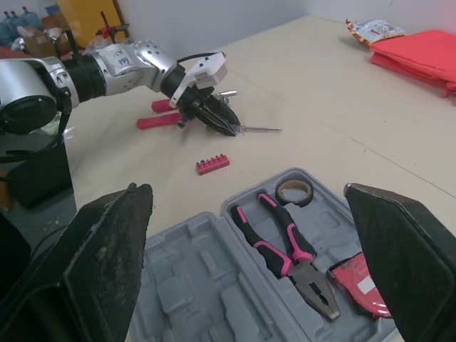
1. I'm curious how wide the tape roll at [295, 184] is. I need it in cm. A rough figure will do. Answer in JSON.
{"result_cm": 4}
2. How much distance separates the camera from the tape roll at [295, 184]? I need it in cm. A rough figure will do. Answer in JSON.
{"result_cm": 35}
